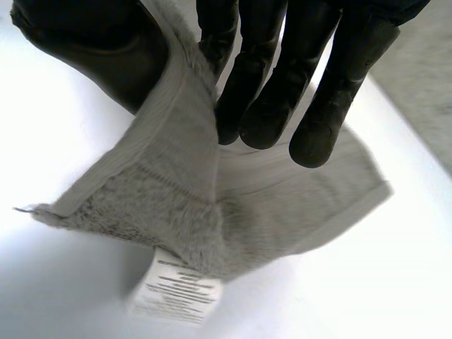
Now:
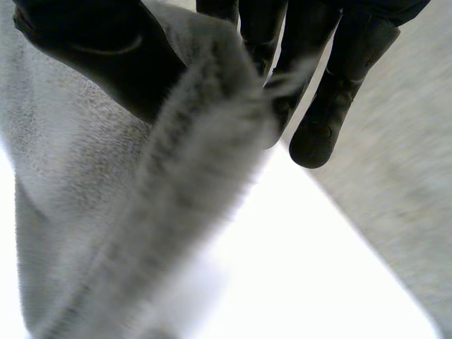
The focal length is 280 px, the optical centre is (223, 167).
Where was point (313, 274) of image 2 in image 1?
[436, 244]
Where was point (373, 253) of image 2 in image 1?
out of view
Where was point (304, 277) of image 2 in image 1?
[427, 246]
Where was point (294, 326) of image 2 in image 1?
[427, 301]
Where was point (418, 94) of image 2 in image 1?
out of view
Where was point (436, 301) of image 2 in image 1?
out of view
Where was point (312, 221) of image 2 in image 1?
[425, 184]
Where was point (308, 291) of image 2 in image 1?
[434, 262]
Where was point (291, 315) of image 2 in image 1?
[421, 288]
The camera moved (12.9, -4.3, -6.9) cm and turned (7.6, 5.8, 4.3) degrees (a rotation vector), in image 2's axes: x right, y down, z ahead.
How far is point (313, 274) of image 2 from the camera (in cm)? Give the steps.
Same point in image 1: (436, 244)
Lens distortion: small
Without the rotation = (436, 244) rotated by (-7.6, -5.8, -4.3) degrees = (408, 264)
Parallax in x = 408 - 313 = 95 px
Pixels from centre = 408 - 223 = 185 px
Depth = (focal length * move right - pixels from centre * move ahead) / parallax = (280 * 12.9 - 185 * (-6.9)) / 95 = (3612 - (-1276.5)) / 95 = 4888.5 / 95 = 51.5 cm
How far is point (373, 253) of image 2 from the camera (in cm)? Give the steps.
Same point in image 1: out of view, so can't triangulate
Estimated depth: about 64.2 cm
